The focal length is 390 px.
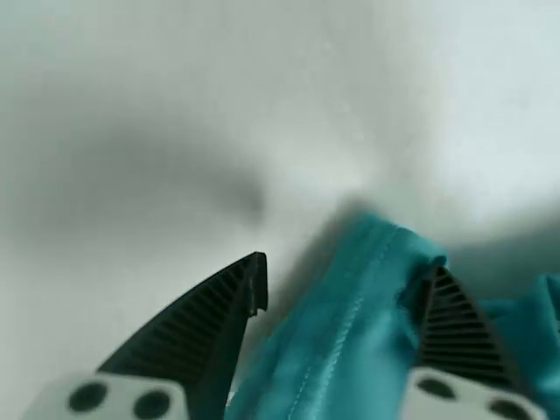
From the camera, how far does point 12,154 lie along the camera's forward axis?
0.124 meters

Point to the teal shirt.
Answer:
[350, 341]

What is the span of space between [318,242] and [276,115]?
0.046 m

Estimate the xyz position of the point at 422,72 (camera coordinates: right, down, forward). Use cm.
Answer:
(4.1, -4.2, 12.1)

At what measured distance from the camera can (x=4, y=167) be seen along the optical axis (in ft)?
0.411

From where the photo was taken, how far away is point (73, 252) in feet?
0.443

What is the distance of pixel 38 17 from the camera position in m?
0.112

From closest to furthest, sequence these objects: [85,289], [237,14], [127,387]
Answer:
[127,387], [237,14], [85,289]

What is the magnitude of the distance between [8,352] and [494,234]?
18.4cm

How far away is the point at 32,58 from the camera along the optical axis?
0.379 feet

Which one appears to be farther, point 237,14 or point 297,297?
point 297,297

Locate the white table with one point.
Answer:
[131, 105]

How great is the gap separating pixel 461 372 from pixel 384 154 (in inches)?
2.78

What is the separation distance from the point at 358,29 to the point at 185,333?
0.318ft

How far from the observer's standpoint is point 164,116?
12.2 cm

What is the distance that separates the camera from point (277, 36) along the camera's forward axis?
0.116 meters

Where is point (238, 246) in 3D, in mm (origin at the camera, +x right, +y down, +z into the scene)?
(-18, 12, 137)

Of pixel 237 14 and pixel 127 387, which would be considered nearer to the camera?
pixel 127 387

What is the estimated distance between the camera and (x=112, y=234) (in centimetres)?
13.3
